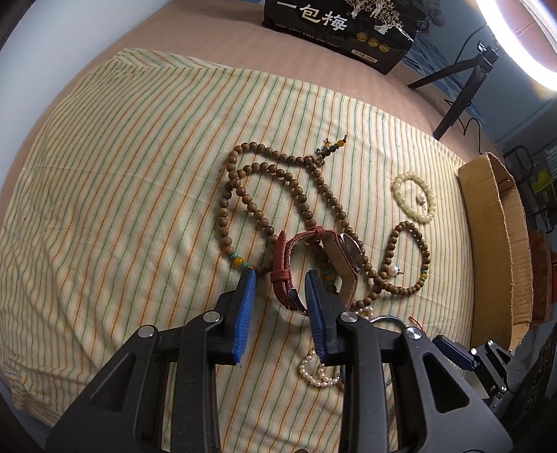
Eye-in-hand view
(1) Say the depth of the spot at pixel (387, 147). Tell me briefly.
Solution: It's about 20.1 cm away.
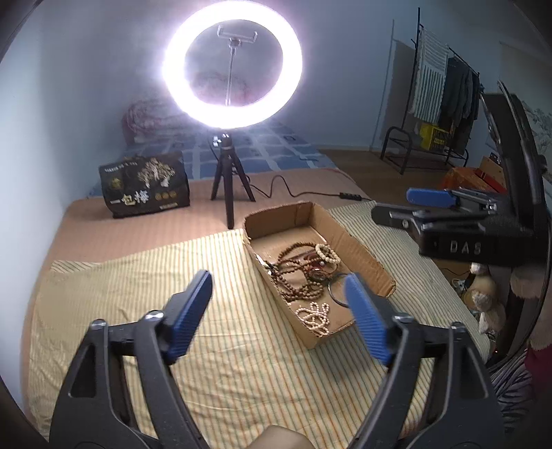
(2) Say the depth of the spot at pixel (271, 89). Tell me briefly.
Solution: It's about 34.1 cm away.
